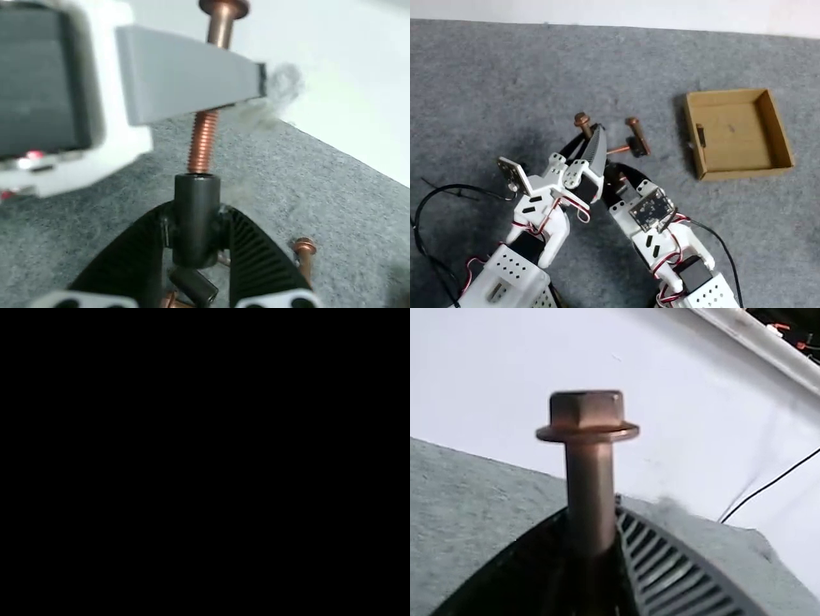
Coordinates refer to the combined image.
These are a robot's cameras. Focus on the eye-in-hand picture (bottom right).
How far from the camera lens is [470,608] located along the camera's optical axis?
0.094 meters

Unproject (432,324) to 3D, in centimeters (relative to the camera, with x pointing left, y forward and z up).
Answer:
(15.2, 40.2, 11.5)

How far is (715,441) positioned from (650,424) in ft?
0.379

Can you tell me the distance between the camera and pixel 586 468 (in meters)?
0.108

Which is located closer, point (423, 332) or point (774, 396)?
point (423, 332)

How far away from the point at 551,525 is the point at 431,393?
353 millimetres

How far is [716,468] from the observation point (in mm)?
678

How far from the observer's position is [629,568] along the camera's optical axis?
0.105m

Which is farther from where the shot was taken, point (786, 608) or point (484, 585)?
point (786, 608)

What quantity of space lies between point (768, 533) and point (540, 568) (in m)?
0.751

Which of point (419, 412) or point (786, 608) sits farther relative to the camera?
point (786, 608)

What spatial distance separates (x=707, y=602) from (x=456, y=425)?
0.412 m

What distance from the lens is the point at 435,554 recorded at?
1.107ft

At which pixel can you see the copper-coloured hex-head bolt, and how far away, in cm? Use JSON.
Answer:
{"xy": [588, 471], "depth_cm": 10.8}

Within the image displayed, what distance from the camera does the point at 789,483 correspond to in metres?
0.759

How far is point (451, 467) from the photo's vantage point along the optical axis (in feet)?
1.474

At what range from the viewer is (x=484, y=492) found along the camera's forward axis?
44.3 centimetres

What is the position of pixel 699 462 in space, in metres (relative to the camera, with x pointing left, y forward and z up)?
(-0.115, 0.657, -0.001)
